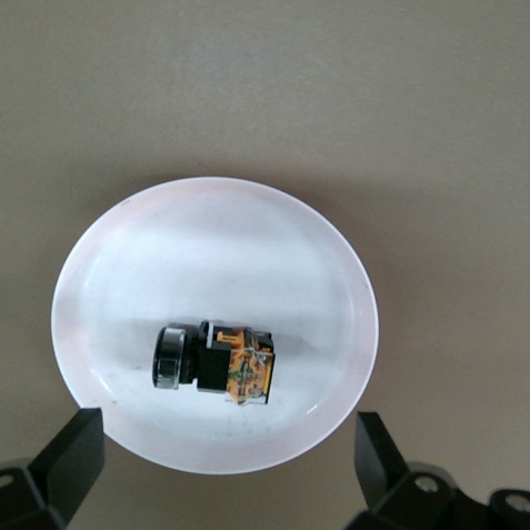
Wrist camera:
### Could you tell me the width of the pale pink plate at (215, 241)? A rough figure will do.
~18 centimeters.

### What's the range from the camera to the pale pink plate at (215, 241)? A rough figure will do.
~25 centimeters.

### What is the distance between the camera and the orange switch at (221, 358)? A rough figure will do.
~24 centimeters.

